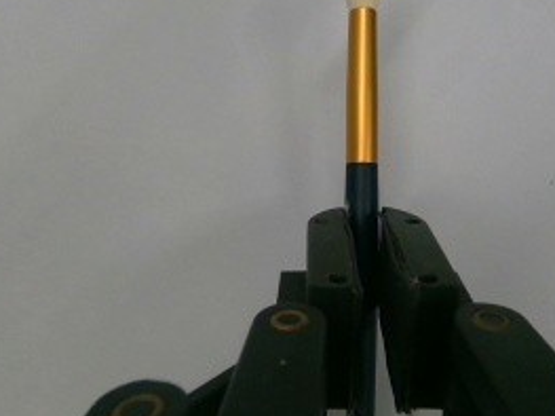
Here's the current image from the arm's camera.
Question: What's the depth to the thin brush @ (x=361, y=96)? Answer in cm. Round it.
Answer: 10 cm or so.

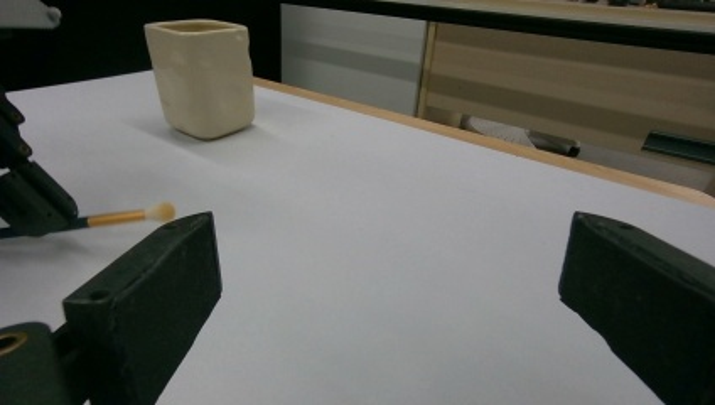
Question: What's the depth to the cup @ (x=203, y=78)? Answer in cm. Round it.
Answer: 35 cm or so.

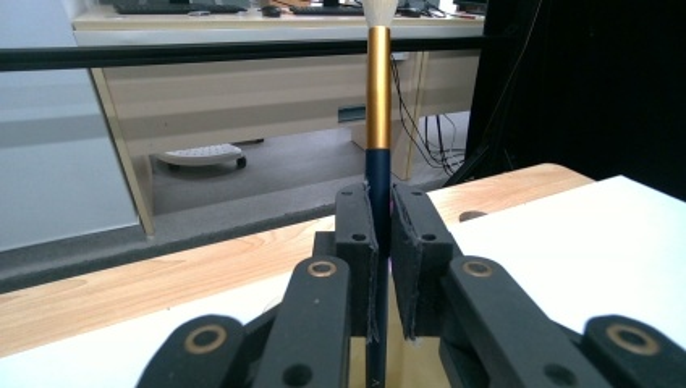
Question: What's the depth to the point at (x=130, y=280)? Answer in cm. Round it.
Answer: 33 cm or so.

